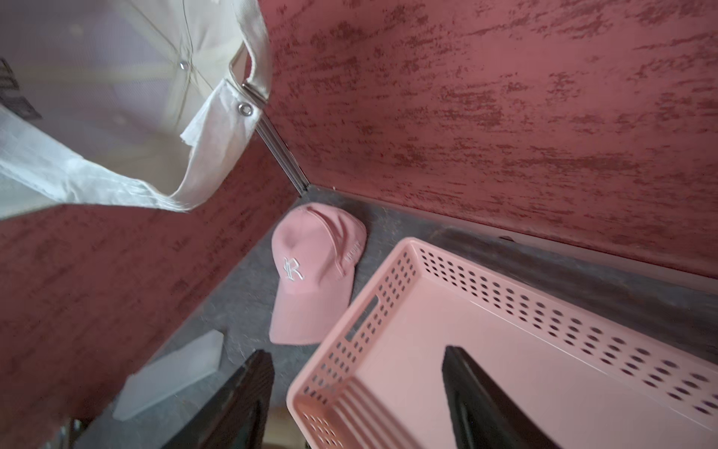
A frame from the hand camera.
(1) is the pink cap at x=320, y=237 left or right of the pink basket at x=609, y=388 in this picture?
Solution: left
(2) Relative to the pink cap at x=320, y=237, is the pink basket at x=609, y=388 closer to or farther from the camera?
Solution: closer
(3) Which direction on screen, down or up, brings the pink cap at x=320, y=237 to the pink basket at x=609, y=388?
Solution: down
